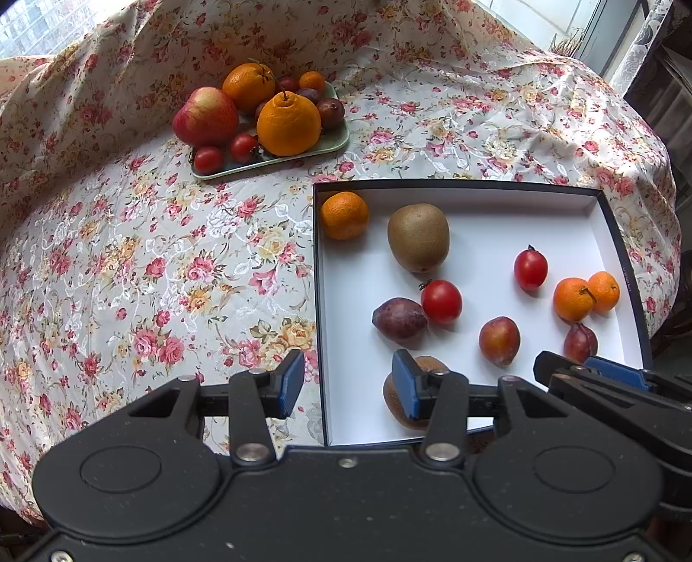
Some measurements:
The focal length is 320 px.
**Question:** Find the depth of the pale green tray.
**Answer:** around 345 mm

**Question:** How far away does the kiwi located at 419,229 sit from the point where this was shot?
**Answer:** around 251 mm

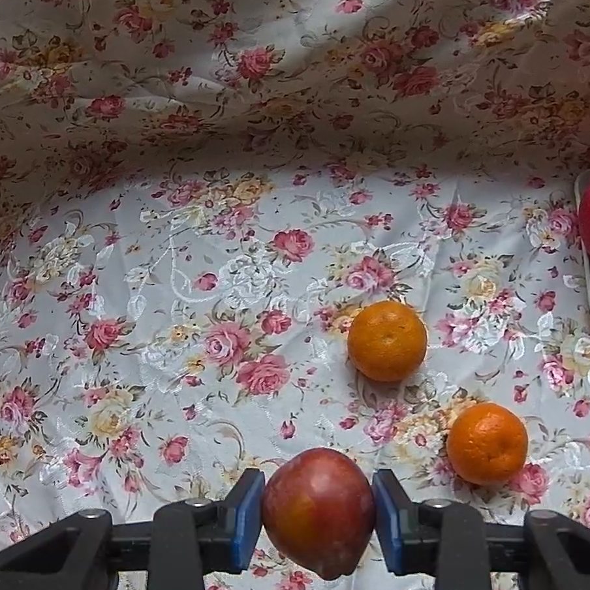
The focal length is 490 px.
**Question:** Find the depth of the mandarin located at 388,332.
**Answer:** around 249 mm

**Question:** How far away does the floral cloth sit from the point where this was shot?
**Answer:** around 327 mm

